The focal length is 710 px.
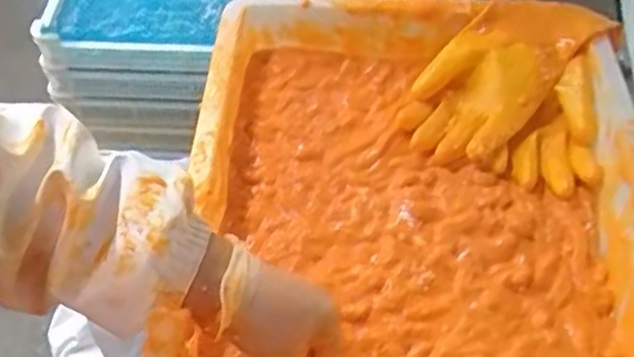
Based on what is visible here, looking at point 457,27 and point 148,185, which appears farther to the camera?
point 457,27

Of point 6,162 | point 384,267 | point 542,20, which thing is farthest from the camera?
point 542,20

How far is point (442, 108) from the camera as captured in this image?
27.93 inches

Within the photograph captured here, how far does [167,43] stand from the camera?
109.9 centimetres

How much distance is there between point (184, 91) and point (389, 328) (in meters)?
0.695

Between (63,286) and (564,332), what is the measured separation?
38.9 cm

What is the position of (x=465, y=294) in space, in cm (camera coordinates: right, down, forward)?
(11.9, 9.4, 57.6)

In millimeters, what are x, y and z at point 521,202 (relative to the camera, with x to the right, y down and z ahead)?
(182, 22, 646)

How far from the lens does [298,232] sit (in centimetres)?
60.5

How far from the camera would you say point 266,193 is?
2.127 ft

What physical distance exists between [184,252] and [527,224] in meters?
0.341

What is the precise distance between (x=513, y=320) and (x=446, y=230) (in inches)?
3.72

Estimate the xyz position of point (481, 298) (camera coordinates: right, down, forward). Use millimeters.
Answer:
(132, 97, 576)

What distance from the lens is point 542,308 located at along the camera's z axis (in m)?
0.581

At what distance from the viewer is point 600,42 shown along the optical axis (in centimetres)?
75.6

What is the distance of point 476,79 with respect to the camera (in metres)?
0.755

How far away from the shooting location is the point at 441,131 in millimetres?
681

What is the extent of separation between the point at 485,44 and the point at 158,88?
581 millimetres

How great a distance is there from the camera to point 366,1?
755mm

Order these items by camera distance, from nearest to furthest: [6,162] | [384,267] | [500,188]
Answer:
[6,162] → [384,267] → [500,188]

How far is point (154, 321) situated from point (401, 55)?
0.432 m

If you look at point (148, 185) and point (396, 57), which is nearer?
point (148, 185)

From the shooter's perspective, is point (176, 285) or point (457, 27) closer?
point (176, 285)
